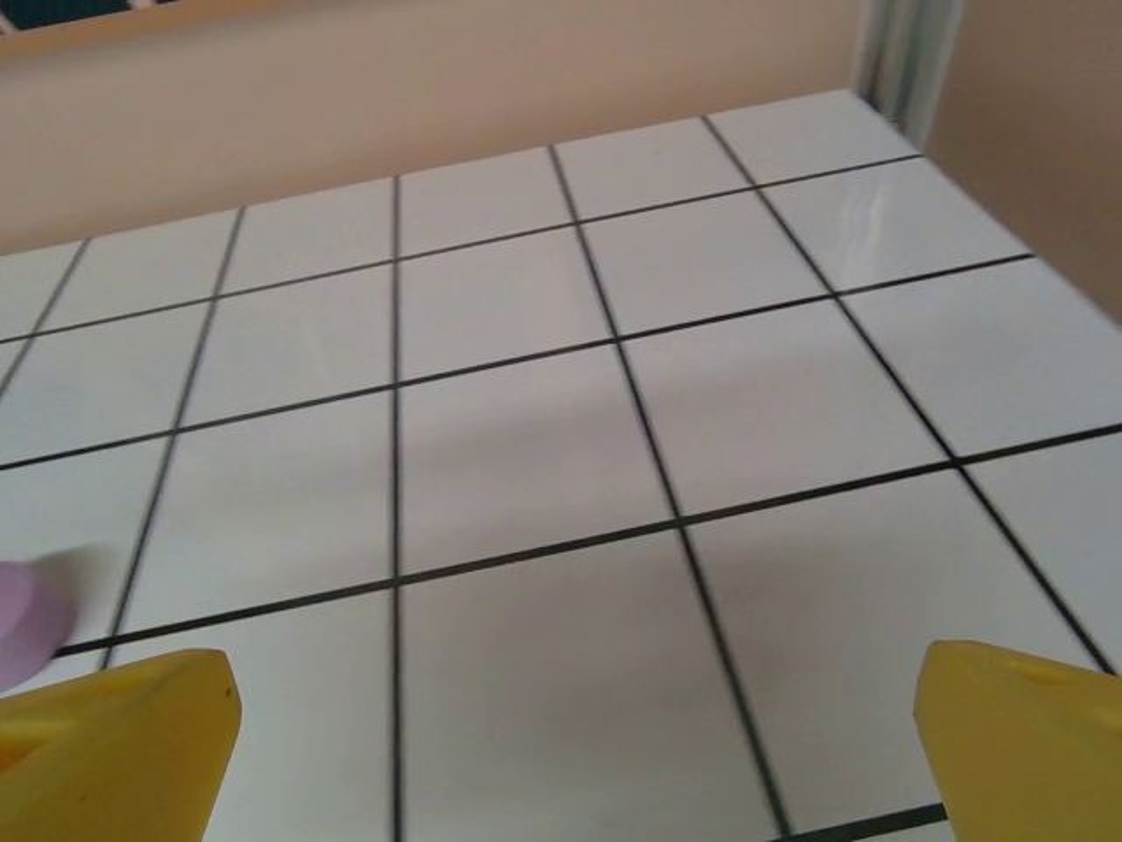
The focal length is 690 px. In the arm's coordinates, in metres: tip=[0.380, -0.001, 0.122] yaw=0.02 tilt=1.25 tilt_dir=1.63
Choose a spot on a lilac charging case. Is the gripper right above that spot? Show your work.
Lilac charging case: pixel (37, 614)
Going straight down, the gripper lands: below the image
Gap right in the image ~ -0.191 m
Gap up in the image ~ 0.076 m
Image right, in the arm's axes = (cos(yaw), sin(yaw)) = (cos(0.02), sin(0.02)) = (1.000, 0.020)
Image up, in the arm's axes = (-sin(yaw), cos(yaw)) = (-0.020, 1.000)
Move = gap right * image right + gap up * image up = -0.191 * (1.000, 0.020) + 0.076 * (-0.020, 1.000) = (-0.193, 0.072) m
New position = tip + move = (0.380, -0.001) + (-0.193, 0.072) = (0.187, 0.071) m
Length of the move = sqrt((-0.193)**2 + 0.072**2) = 0.206 m
Lined up (within 0.02 m)? 0.206 >= 0.02, so no
